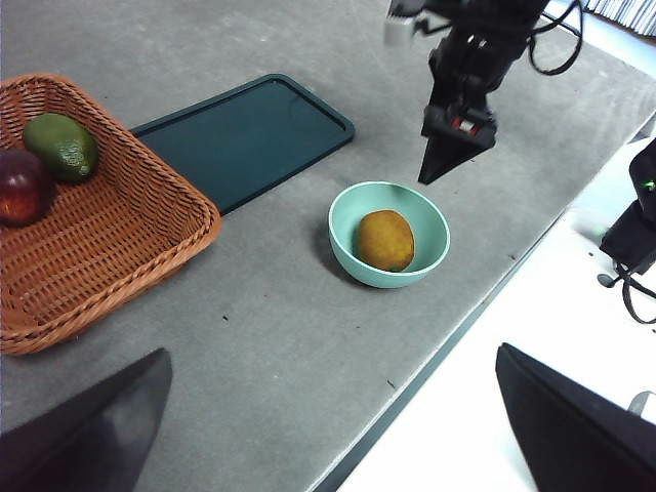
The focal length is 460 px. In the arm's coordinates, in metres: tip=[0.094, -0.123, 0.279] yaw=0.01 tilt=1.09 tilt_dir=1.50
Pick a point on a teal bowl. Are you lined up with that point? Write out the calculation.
Teal bowl: at (367, 197)
Going straight down, the gripper lands: below the picture
Gap right in the picture ≈ 0.063 m
Gap up in the picture ≈ 0.304 m
Picture right, in the arm's axes = (cos(yaw), sin(yaw)) = (cos(0.01), sin(0.01)) = (1.000, 0.010)
Picture up, in the arm's axes = (-sin(yaw), cos(yaw)) = (-0.010, 1.000)
Move = gap right × picture right + gap up × picture up = 0.063 × (1.000, 0.010) + 0.304 × (-0.010, 1.000) = (0.060, 0.305) m
New position = tip + move = (0.094, -0.123) + (0.060, 0.305) = (0.154, 0.182) m
Length of the move = √(0.060² + 0.305²) = 0.311 m
Lined up (within 0.02 m)? 0.311 ≥ 0.02, so no
